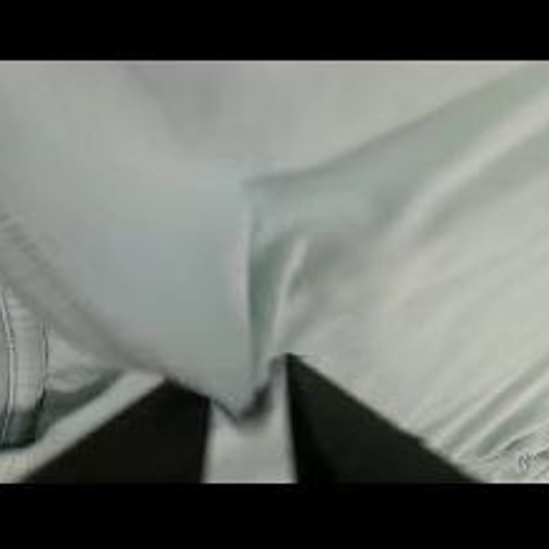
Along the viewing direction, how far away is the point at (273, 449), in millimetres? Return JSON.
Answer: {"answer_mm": 280}
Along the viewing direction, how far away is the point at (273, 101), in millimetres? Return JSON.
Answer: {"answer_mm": 195}
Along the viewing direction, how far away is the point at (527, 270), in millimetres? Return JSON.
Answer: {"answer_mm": 301}
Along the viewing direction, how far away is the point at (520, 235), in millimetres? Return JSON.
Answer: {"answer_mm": 285}
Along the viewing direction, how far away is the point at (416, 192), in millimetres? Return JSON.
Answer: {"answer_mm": 243}
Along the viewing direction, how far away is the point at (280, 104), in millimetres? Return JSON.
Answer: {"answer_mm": 197}
